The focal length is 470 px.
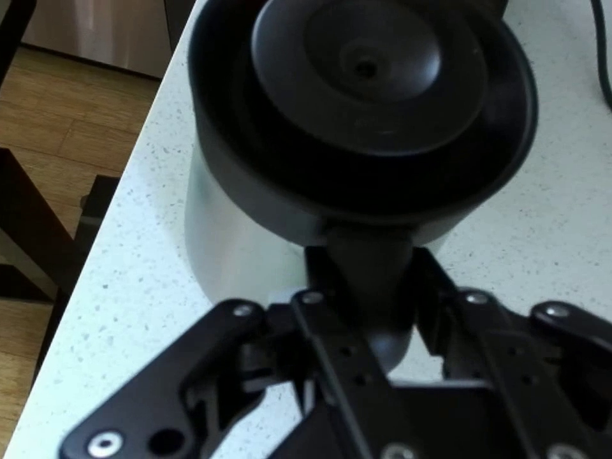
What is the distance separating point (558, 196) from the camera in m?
0.382

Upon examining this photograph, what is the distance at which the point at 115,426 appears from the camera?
8.0 centimetres

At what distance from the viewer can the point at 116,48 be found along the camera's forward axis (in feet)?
4.178

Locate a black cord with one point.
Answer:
(610, 95)

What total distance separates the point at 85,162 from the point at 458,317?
1.346 metres

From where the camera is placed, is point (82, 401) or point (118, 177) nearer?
point (82, 401)

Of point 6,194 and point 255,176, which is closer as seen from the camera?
point 255,176

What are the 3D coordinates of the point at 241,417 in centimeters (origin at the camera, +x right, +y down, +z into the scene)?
(-1.7, 4.8, 11.8)

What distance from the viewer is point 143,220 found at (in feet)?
1.037

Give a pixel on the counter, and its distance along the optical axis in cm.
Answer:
[122, 356], 27.8 cm

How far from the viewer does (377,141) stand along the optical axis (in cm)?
14.2

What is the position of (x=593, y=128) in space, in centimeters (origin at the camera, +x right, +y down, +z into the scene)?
(24.6, -8.7, 41.8)

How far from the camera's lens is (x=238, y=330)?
0.111 metres

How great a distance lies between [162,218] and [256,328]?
22.4 centimetres

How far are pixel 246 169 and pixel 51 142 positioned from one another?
1.366 metres

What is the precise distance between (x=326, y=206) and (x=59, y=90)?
1.483 meters

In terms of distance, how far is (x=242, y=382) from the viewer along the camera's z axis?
0.117m

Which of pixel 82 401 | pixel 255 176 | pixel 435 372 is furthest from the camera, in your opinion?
pixel 435 372

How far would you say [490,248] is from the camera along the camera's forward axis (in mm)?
352
